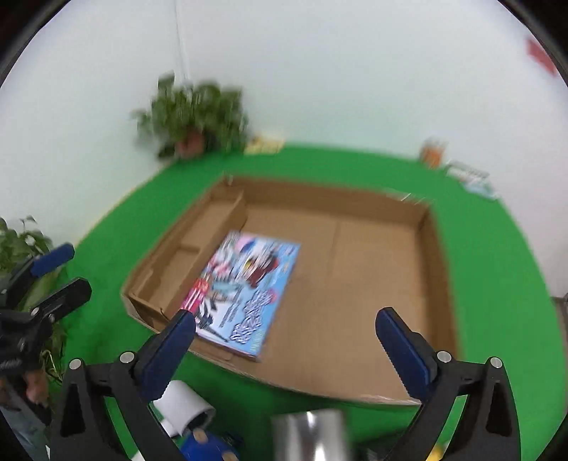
Depth reading at the point at x=321, y=102? I need it in inches. around 25.1in
Work out how far the point at x=422, y=328 is from the camera's viewpoint. I need it in inches. around 10.9in
Could you estimate how far the point at x=309, y=67 is from the camera? I need it in inches. around 22.0in
what is distance of the point at x=326, y=115 to the camera
I need it in inches. around 26.3in
how far away is the point at x=228, y=349 from the camera in this shot
I need it in inches. around 11.0in
How far does the point at x=278, y=221 lie from the point of view of this shot? I need it in inches. around 19.2in
